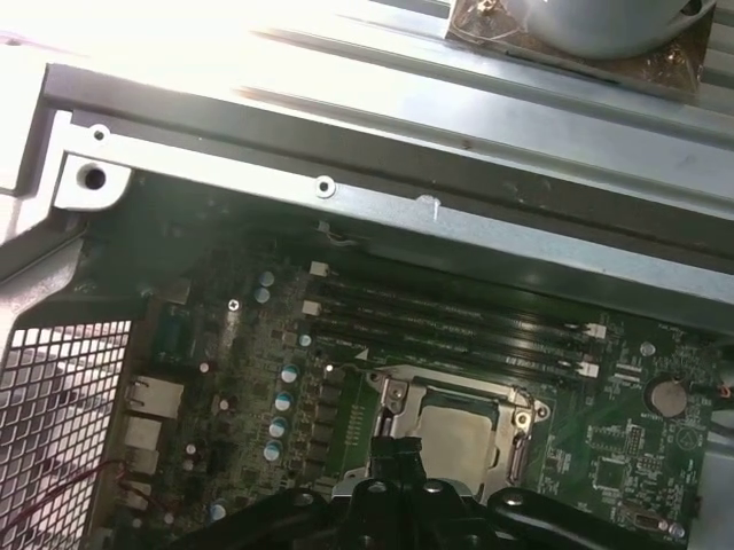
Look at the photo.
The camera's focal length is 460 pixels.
Which is nearer to us in this shot, the cpu seen at (x=461, y=440) or the spot at pixel (x=212, y=76)? Answer: The cpu seen at (x=461, y=440)
Depth-wise, how much farther is the spot at pixel (x=301, y=270) than the spot at pixel (x=78, y=207)? Answer: Approximately 14.7cm
Give an estimate of the distance between the cpu seen at (x=461, y=440) and the spot at pixel (x=349, y=46). Answer: Approximately 23.9cm
Is the spot at pixel (x=349, y=46) nearer the camera than the spot at pixel (x=100, y=380), or is it the reverse? Answer: The spot at pixel (x=100, y=380)
distance from camera to the spot at pixel (x=286, y=465)? Answer: Approximately 24.1cm
The spot at pixel (x=466, y=290) — depth? Answer: Approximately 24.8cm
